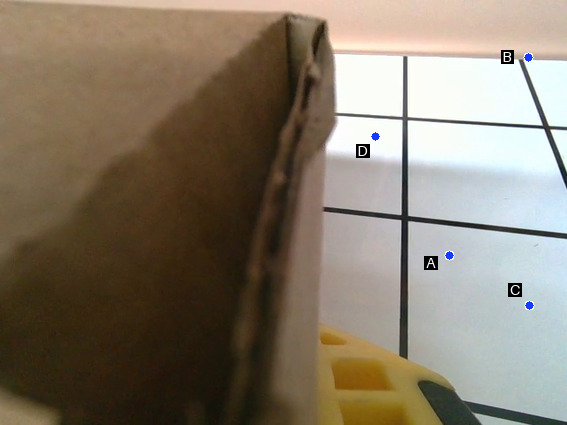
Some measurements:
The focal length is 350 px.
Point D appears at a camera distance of 26 cm.
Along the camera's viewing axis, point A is 20 cm out.
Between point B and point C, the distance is 26 cm.
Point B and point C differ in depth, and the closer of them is point C.
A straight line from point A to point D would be 11 cm long.
